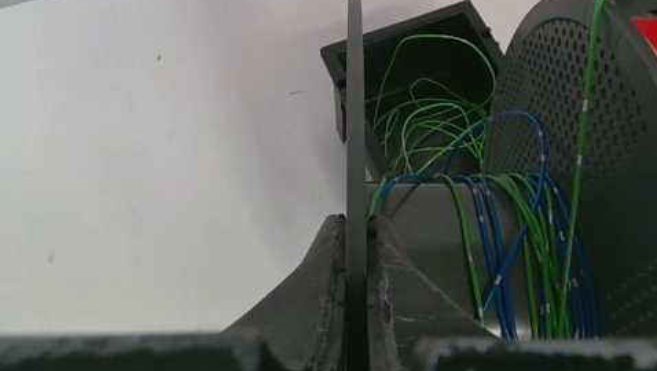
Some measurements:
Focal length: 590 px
1. What is the Euclidean distance between the surface at 476,201 and the surface at 171,105? A rough figure will do.
Estimated: 15 inches.
2. camera to the surface at 469,99 distance pls
A rough figure will do.
I'd estimate 18 inches.
3. Camera-to-surface at 40,39 range? A rough figure will do.
Roughly 21 inches.
4. Is the surface at 594,120 more remote from the camera than the surface at 134,117? (yes/no)
no
5. Estimate the camera's range to the surface at 171,105. A rough figure will do.
20 inches or so.
6. Is the camera more than 5.1 inches away from the surface at 476,201? (yes/no)
yes
